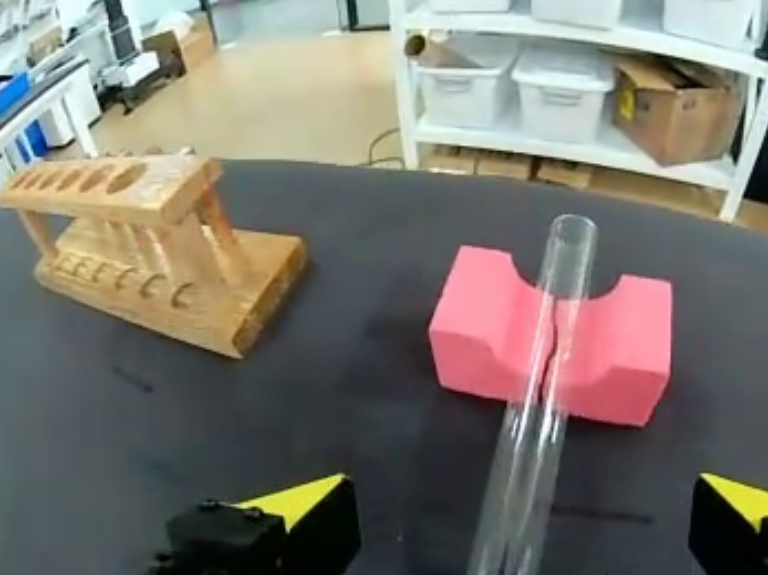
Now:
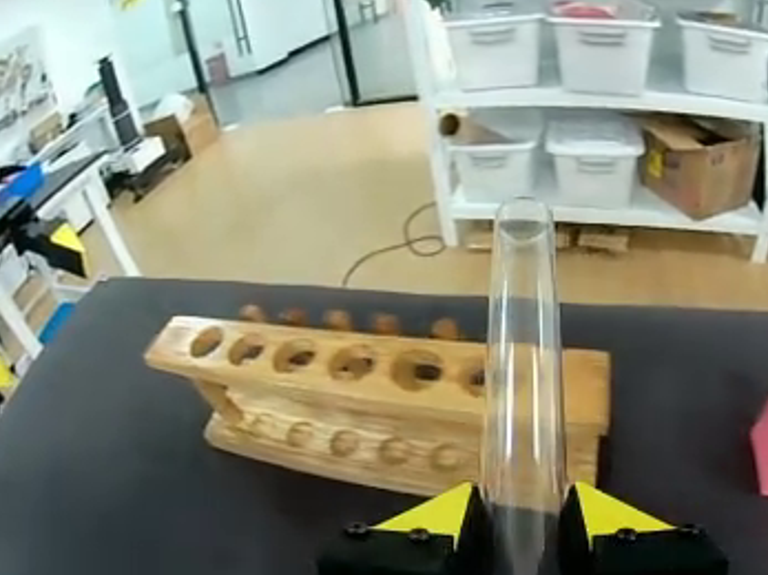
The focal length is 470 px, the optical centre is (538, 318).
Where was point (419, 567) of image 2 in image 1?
on the gripper
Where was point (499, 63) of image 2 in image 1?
out of view
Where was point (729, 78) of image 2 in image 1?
[709, 22]
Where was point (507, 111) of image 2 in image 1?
[479, 37]
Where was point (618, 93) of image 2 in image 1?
[589, 26]
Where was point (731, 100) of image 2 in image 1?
[710, 45]
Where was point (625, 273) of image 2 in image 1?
hidden
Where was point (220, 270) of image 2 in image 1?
hidden
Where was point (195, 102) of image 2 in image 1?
[196, 20]
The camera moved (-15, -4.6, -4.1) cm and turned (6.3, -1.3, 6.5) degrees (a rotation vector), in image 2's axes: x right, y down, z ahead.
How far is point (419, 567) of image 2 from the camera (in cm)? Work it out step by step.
Same point in image 1: it moves with the camera, so can't triangulate
Estimated depth: about 7.0 cm
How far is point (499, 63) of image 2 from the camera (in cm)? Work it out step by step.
Same point in image 1: out of view, so can't triangulate
Estimated depth: about 121.0 cm
